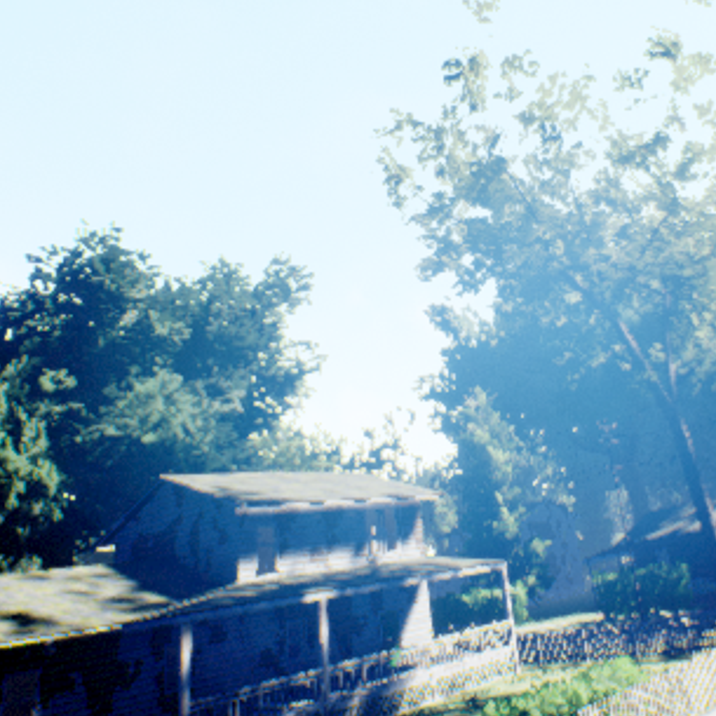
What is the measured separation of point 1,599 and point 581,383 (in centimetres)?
5595

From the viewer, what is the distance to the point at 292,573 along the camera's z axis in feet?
112

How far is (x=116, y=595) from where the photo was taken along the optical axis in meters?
31.1

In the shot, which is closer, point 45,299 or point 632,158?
point 632,158

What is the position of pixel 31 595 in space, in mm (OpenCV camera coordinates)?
(-10660, 7804, 30536)

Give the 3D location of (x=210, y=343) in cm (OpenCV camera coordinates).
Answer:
(-979, -143, 5736)

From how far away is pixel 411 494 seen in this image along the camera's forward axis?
37942mm

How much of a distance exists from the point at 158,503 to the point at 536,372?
48.7 metres

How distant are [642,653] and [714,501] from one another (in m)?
34.3

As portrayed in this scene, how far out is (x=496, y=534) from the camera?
62140 millimetres

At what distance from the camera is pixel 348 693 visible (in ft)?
93.6

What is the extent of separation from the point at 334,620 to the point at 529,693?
1891cm

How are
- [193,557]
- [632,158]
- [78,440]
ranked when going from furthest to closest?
[78,440] → [193,557] → [632,158]

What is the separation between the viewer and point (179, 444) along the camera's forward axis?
47.7m

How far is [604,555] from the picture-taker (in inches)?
2496

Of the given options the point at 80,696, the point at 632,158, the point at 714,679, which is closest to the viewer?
the point at 714,679

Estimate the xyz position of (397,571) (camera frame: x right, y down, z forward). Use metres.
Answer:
(2.06, 8.56, 32.93)

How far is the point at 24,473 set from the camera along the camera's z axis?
47472 mm

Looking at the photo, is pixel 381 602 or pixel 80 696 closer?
pixel 80 696

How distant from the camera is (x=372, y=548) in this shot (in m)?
41.8

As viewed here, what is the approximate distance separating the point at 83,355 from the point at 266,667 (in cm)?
2751

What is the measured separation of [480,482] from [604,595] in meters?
15.8

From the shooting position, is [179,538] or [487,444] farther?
[487,444]
